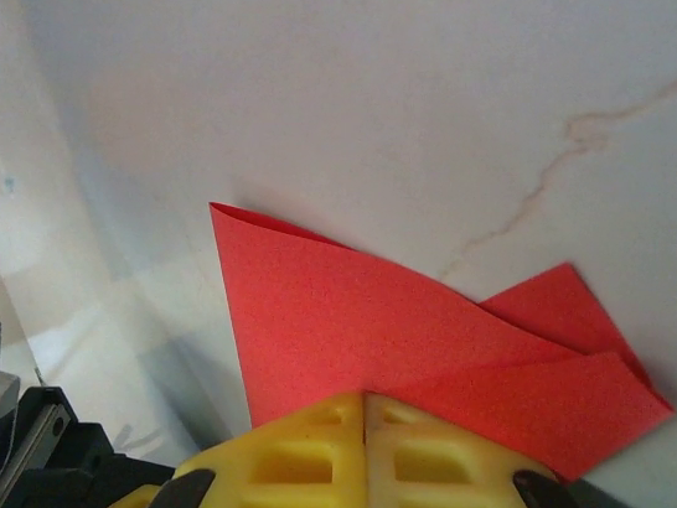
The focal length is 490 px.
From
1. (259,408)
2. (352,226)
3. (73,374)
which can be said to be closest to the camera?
(352,226)

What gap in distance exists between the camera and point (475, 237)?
6.3cm

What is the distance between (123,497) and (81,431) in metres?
0.049

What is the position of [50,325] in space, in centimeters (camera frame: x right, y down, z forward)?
(-24.4, 6.0, 42.2)

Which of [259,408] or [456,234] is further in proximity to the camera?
[259,408]

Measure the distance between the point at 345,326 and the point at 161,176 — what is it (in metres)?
0.075

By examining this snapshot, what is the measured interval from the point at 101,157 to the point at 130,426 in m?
0.190

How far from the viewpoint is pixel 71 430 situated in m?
0.183

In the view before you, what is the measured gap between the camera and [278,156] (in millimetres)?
89

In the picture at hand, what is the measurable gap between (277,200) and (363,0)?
4.2 centimetres

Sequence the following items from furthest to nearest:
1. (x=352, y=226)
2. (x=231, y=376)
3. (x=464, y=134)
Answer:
(x=231, y=376) > (x=352, y=226) > (x=464, y=134)

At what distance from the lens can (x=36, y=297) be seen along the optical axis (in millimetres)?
426

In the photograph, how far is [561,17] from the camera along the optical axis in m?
0.046

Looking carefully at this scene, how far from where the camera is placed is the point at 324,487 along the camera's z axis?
0.201 feet

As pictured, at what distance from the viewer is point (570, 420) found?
60 mm

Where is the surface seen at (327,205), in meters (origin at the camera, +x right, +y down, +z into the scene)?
(-0.002, -0.008, 0.083)

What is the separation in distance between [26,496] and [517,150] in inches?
6.27

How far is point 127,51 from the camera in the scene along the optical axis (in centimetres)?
12.3

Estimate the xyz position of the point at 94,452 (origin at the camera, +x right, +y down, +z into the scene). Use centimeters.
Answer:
(-8.9, 7.3, 18.2)

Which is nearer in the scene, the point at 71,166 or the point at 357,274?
the point at 357,274

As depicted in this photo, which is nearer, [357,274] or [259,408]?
[357,274]

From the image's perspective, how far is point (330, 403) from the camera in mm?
85
